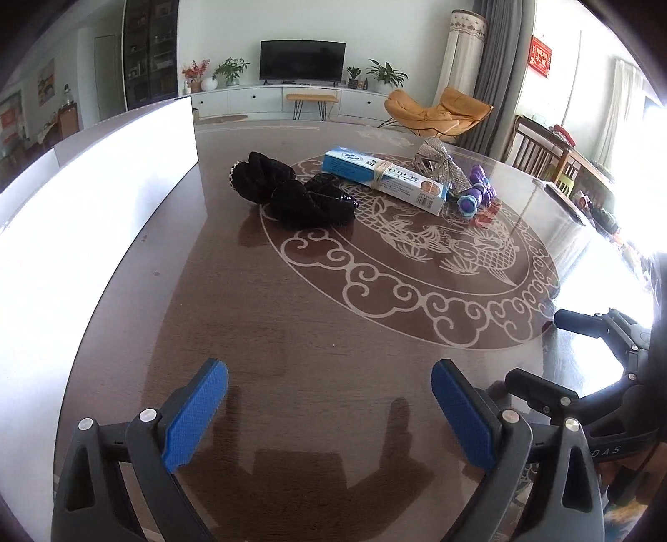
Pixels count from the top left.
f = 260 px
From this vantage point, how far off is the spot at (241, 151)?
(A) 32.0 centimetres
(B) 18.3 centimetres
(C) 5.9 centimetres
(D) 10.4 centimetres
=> (A) 32.0 centimetres
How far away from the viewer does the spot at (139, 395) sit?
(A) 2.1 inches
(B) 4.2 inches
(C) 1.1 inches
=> (B) 4.2 inches
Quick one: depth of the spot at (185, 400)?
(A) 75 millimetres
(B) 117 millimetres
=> (A) 75 millimetres
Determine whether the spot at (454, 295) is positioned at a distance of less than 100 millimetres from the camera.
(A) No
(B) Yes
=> (A) No
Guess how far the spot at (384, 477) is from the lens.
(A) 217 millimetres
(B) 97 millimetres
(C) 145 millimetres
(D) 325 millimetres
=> (B) 97 millimetres
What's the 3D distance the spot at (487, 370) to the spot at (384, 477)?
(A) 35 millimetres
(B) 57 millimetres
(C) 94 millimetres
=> (C) 94 millimetres
